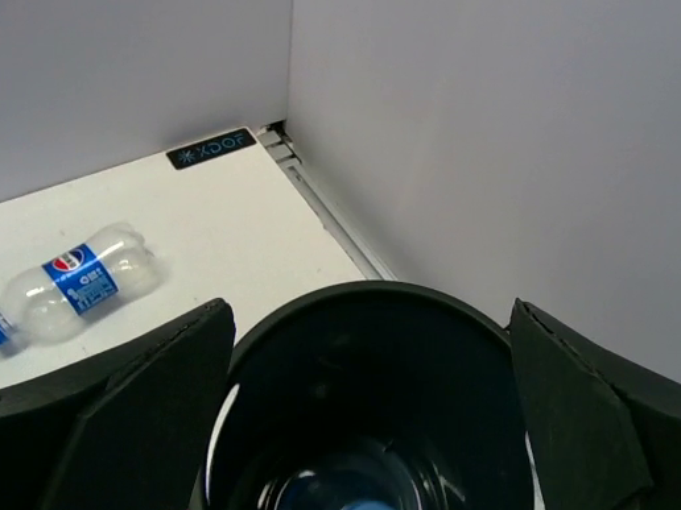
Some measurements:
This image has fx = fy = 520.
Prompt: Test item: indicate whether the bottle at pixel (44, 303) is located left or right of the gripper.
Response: Left.

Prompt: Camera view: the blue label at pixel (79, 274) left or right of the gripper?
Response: Left.

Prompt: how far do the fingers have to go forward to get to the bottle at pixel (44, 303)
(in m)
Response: About 0.175 metres.

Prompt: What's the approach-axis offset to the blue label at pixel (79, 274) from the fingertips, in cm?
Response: About 19.9 centimetres.

